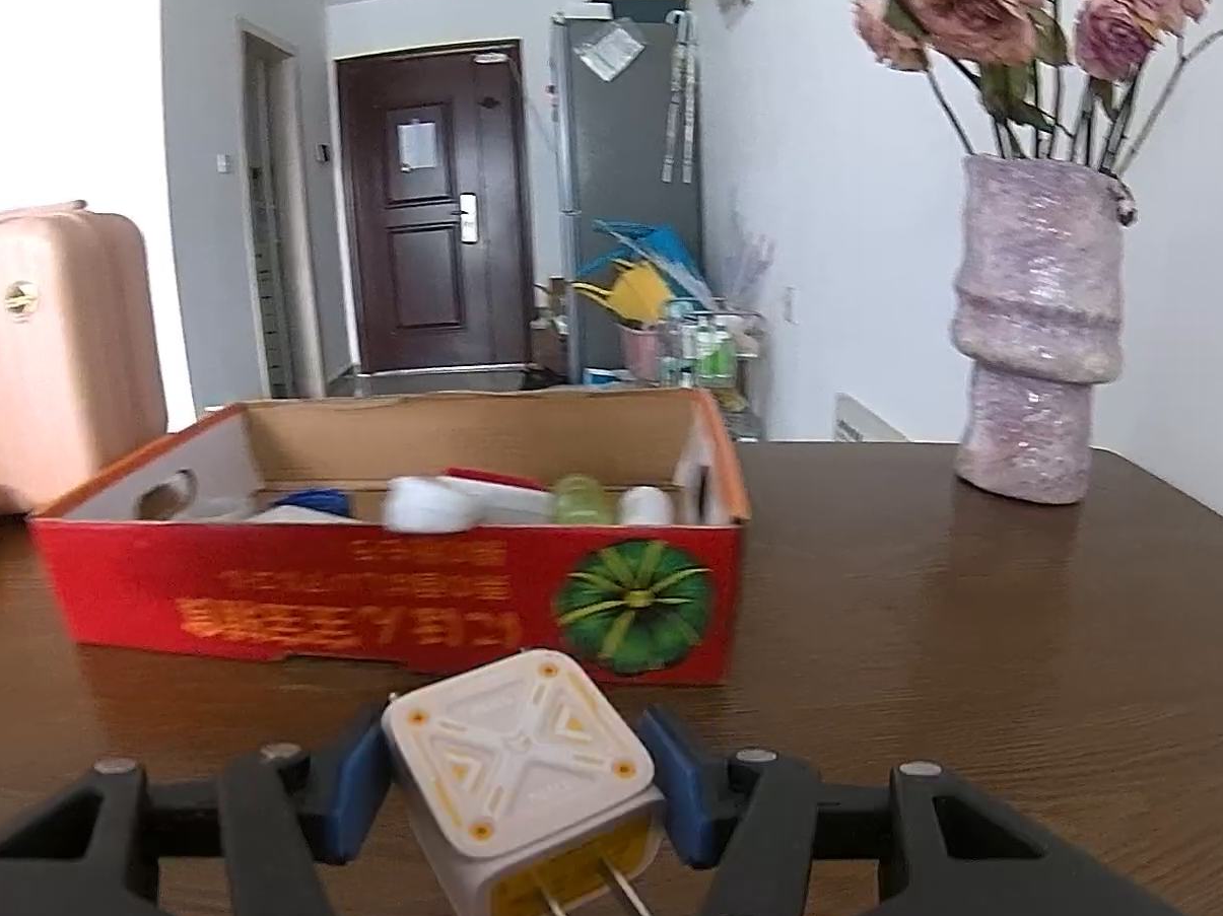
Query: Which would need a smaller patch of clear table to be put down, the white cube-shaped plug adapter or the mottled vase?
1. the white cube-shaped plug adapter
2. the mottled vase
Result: 1
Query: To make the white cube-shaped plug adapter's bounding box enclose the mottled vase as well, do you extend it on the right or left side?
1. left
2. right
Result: 2
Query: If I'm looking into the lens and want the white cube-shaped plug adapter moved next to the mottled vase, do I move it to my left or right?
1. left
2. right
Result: 1
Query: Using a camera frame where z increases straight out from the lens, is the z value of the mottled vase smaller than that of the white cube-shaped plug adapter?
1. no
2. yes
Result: 1
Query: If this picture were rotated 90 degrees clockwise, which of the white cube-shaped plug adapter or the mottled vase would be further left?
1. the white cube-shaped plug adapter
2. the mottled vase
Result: 1
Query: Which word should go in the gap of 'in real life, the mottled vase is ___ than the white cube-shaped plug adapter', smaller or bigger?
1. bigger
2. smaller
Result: 1
